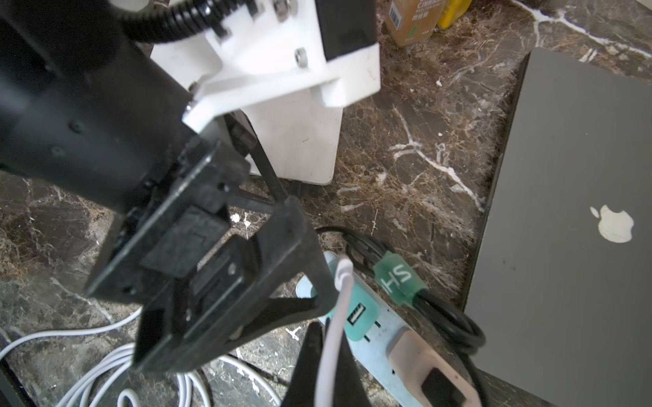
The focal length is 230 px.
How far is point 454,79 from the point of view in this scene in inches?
9.84

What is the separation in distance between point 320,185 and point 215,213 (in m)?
0.15

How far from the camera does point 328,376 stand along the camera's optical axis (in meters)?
0.06

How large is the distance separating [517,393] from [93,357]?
36.6 centimetres

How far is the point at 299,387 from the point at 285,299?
5.6 centimetres

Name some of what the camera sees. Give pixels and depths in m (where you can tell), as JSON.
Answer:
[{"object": "closed dark grey laptop", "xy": [565, 177], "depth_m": 0.214}, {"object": "green strap", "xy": [397, 278]}, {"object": "square teal charger block", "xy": [359, 316]}, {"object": "bundled black cord", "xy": [454, 327]}, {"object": "thin white charging cable", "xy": [341, 296]}]

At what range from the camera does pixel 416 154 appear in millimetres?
233

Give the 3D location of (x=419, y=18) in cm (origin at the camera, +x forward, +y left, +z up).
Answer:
(22.5, -9.4, 16.9)

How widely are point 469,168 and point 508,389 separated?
0.18m

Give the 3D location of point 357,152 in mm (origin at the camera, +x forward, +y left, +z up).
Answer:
(234, -33, 48)

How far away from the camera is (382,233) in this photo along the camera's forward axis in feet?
0.71

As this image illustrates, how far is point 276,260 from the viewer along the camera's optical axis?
0.235ft

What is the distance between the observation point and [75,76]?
0.215ft

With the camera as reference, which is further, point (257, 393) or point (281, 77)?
point (257, 393)

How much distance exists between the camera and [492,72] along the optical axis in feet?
0.83

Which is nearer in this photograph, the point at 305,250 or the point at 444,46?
the point at 305,250

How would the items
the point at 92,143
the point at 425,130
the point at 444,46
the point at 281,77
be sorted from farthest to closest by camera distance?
the point at 444,46 > the point at 425,130 > the point at 281,77 > the point at 92,143

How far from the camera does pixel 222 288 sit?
7.1 centimetres
